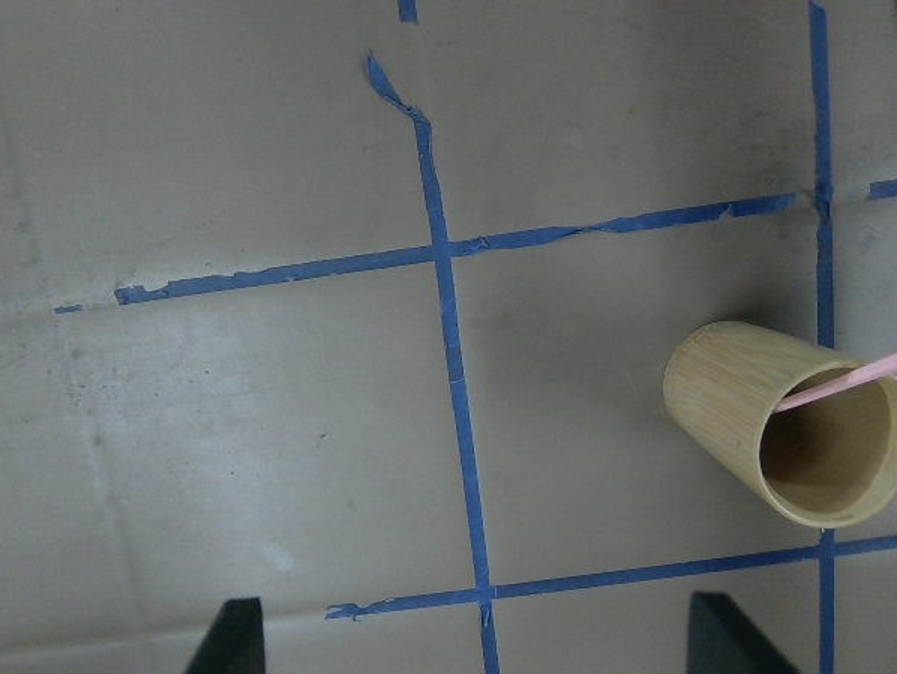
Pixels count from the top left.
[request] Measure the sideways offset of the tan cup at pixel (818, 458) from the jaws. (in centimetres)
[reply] 20.9 to the right
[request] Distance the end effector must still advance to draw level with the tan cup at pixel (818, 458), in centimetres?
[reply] 22.4
